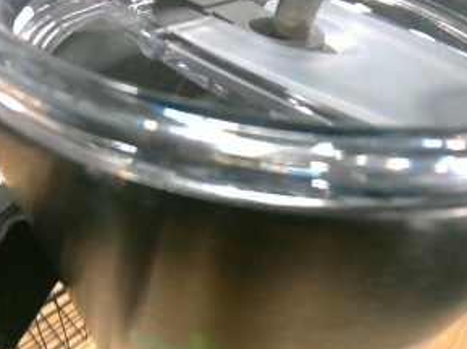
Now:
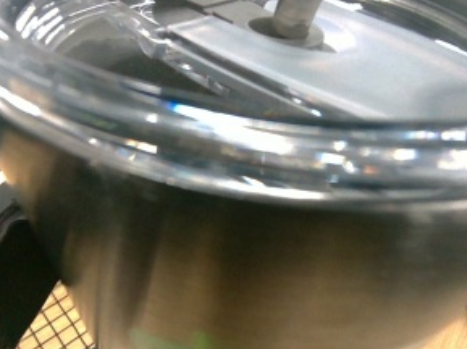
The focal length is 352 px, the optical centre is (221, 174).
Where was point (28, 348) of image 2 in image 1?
hidden
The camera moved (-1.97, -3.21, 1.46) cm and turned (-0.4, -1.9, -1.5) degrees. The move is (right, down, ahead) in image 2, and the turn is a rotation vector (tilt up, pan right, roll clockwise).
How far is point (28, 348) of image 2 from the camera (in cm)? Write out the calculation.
Match in image 1: hidden, so can't triangulate
Estimated depth ≈ 27.7 cm
